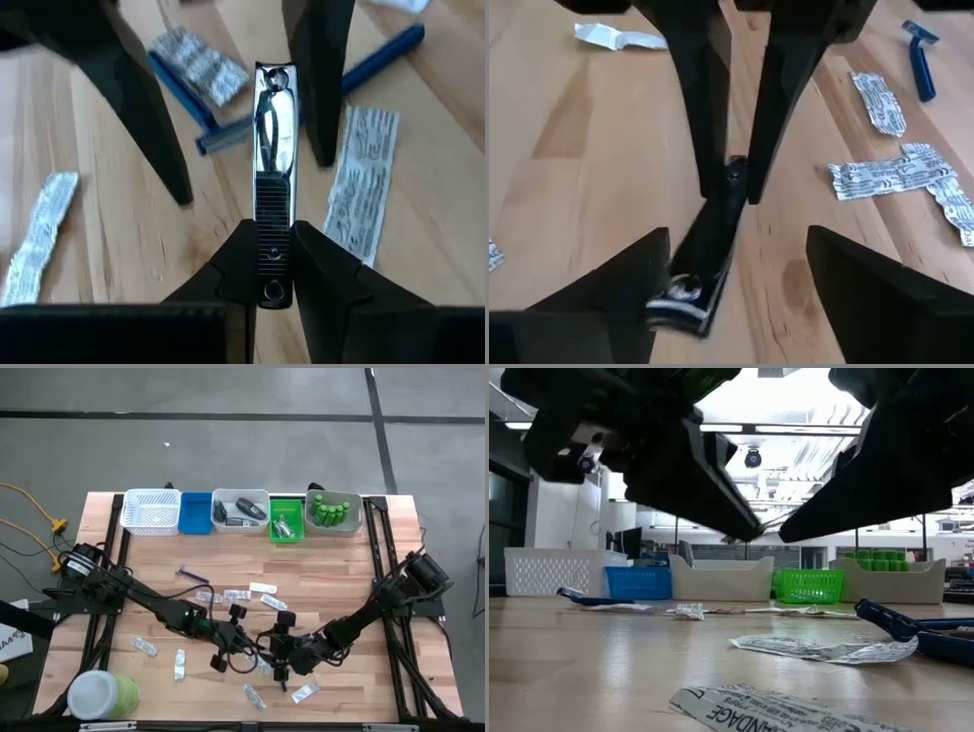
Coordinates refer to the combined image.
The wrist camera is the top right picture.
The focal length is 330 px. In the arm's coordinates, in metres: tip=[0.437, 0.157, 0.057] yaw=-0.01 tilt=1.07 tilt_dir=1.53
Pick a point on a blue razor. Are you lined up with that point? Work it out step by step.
Blue razor: pixel (920, 59)
Where the gripper would land if lowered straight down: (725, 306)
Gap right in the picture ≈ 0.195 m
Gap up in the picture ≈ 0.238 m
Picture right, in the arm's axes = (cos(yaw), sin(yaw)) = (cos(-0.01), sin(-0.01)) = (1.000, -0.010)
Picture up, in the arm's axes = (-sin(yaw), cos(yaw)) = (0.010, 1.000)
Move = gap right * picture right + gap up * picture up = 0.195 * (1.000, -0.010) + 0.238 * (0.010, 1.000) = (0.197, 0.236) m
Goal = tip + move = (0.437, 0.157) + (0.197, 0.236) = (0.634, 0.393) m
Distance to move = sqrt(0.197^2 + 0.236^2) = 0.307 m
Lined up (within 0.02 m)? 0.307 >= 0.02, so no
